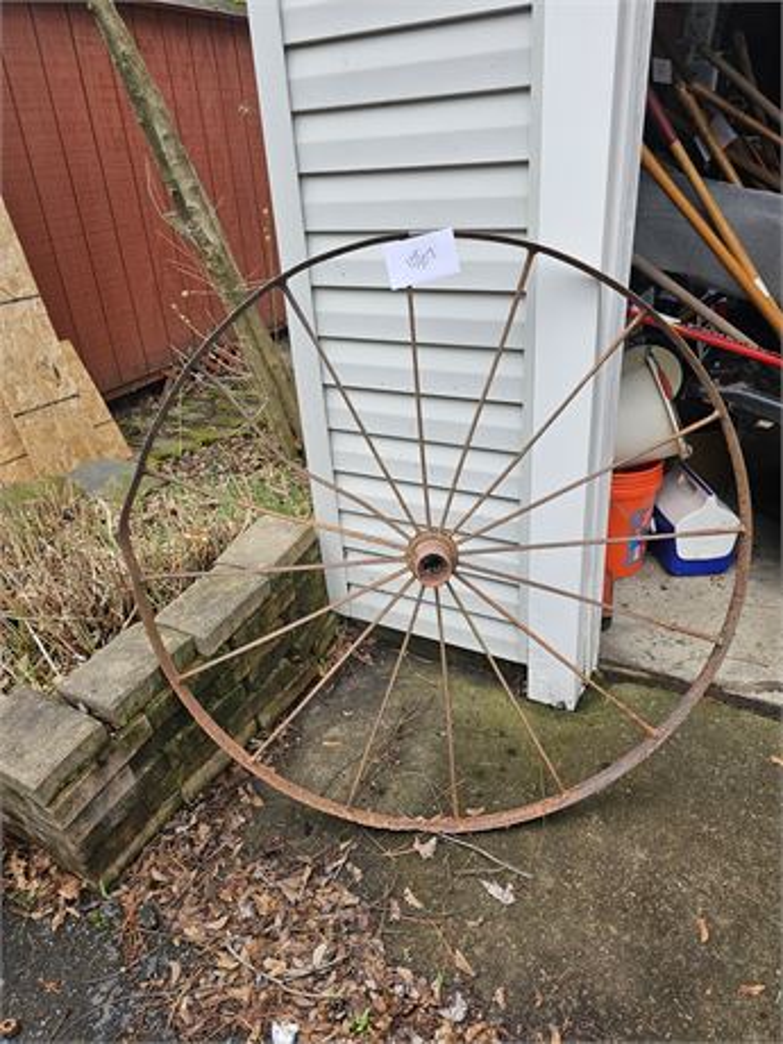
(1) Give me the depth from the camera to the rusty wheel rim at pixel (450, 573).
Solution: Depth: 1.72 metres.
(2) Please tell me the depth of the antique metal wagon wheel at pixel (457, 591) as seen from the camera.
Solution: It's roughly 2.18 metres from the lens.
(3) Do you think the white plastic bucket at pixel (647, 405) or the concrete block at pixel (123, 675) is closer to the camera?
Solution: Should be the concrete block.
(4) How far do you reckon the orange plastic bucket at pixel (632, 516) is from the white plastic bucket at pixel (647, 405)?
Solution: 0.28 metres
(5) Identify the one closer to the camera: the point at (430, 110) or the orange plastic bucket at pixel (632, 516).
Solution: The point at (430, 110).
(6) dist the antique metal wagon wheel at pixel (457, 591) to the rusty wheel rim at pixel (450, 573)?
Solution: About 0.47 metres.
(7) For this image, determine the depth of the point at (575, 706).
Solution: Its depth is about 2.12 metres.
